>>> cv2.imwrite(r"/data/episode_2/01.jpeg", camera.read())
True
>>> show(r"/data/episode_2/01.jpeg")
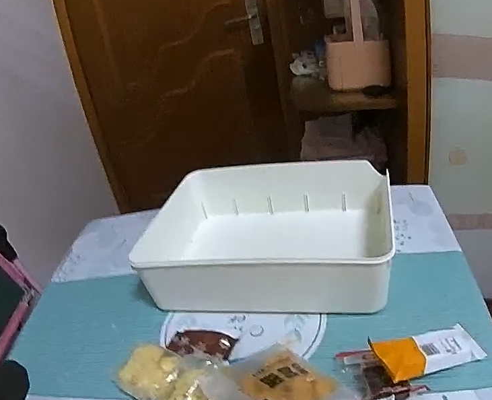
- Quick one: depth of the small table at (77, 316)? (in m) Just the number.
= 0.557
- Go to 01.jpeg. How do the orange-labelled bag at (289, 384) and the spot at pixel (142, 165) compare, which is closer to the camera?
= orange-labelled bag at (289, 384)
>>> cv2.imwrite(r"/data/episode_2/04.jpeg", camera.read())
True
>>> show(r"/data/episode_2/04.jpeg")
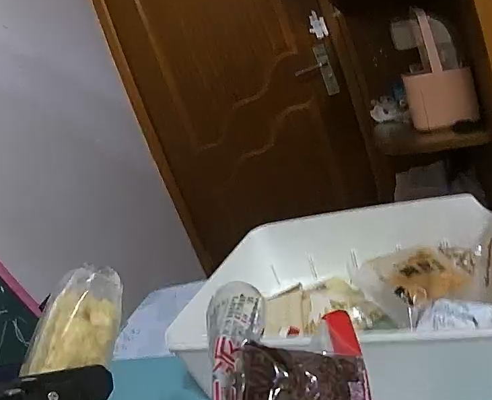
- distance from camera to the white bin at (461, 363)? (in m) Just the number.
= 0.240
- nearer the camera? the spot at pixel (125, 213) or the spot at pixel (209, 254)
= spot at pixel (125, 213)
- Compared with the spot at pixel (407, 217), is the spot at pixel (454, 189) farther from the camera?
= yes
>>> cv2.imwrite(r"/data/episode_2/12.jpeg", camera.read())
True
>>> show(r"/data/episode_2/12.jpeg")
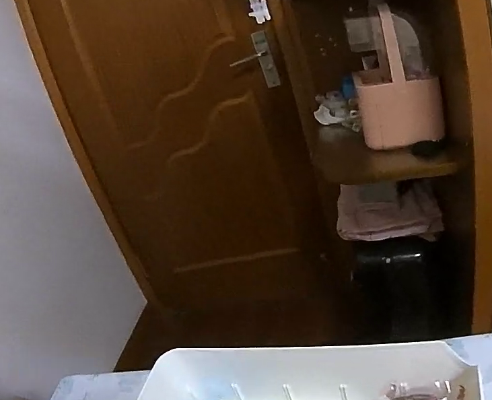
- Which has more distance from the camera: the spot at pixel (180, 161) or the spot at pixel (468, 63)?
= spot at pixel (180, 161)
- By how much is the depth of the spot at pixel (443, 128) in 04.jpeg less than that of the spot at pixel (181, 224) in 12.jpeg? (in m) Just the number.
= 0.673
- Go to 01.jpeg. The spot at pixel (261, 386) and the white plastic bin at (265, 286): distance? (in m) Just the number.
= 0.150
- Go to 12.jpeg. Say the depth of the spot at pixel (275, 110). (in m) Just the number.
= 1.356
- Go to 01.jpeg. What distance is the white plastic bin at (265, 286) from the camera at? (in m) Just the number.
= 0.452
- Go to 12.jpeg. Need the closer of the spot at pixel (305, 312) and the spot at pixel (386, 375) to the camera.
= spot at pixel (386, 375)
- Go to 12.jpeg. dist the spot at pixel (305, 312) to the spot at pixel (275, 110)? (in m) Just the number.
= 0.755
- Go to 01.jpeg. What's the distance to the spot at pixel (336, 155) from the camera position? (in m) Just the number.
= 1.348
